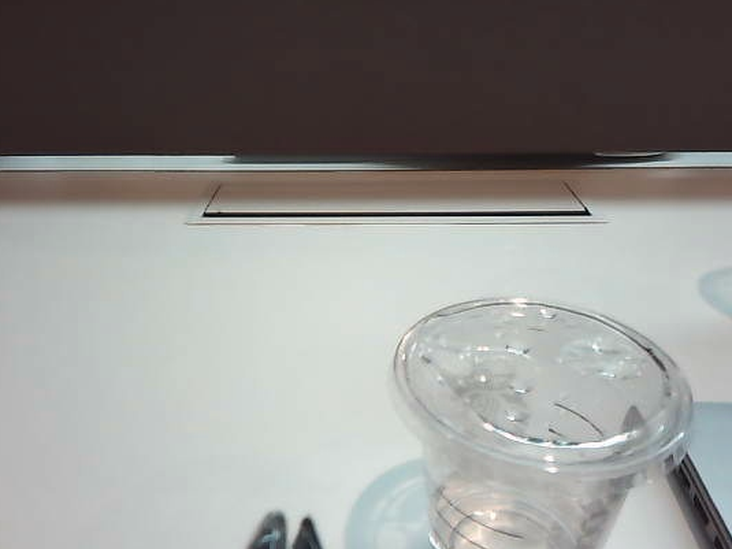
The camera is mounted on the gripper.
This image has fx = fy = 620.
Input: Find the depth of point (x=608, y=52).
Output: 65.4 centimeters
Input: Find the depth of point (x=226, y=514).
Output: 29.0 centimeters
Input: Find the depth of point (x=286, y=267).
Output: 51.7 centimeters
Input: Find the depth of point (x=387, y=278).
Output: 49.9 centimeters
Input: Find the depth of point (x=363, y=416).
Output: 35.0 centimeters
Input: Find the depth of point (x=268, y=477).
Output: 31.0 centimeters
